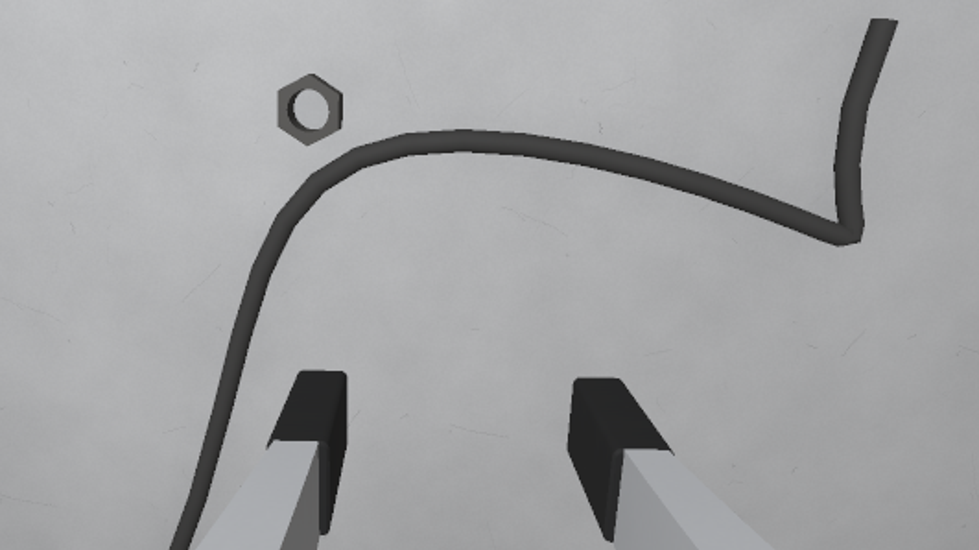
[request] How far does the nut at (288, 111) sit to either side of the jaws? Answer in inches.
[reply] 1.7 inches left
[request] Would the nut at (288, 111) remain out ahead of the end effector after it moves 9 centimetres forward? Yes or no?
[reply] no
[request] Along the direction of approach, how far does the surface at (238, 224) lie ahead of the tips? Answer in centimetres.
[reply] 6.5 centimetres
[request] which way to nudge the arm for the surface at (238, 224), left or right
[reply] left
